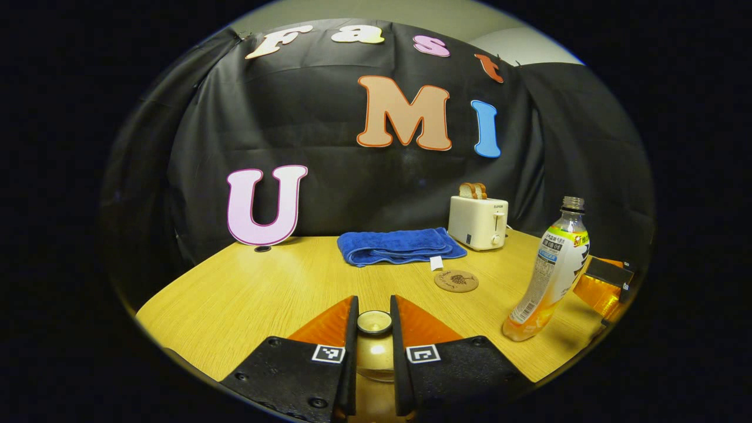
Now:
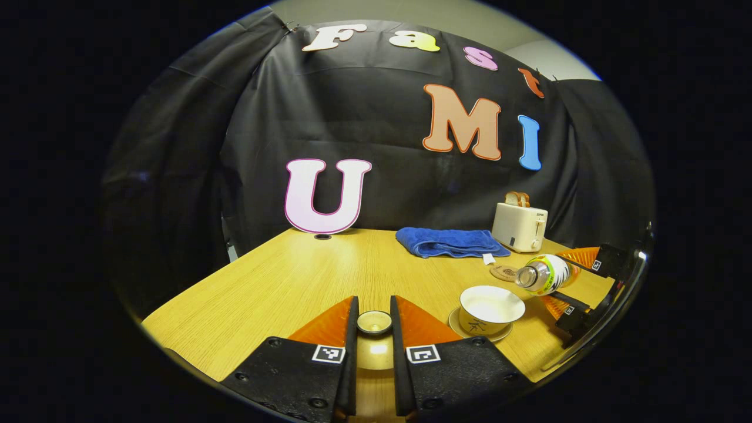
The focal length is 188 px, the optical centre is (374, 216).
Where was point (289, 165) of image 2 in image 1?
[229, 178]
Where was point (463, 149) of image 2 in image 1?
[405, 141]
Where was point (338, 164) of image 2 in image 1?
[275, 172]
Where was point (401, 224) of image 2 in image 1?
[346, 228]
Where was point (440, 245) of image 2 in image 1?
[378, 251]
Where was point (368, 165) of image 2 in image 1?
[304, 170]
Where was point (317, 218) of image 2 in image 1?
[257, 230]
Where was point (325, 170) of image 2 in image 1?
[263, 179]
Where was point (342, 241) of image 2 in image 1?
[282, 251]
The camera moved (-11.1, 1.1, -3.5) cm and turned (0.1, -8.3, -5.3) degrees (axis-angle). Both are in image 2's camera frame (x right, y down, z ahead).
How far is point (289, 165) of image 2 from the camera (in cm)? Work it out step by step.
Match in image 1: (229, 178)
Lens distortion: too large to triangulate
Depth by eye ≈ 60.5 cm
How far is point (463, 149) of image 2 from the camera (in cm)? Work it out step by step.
Match in image 1: (405, 141)
Lens distortion: too large to triangulate
Depth by eye ≈ 59.7 cm
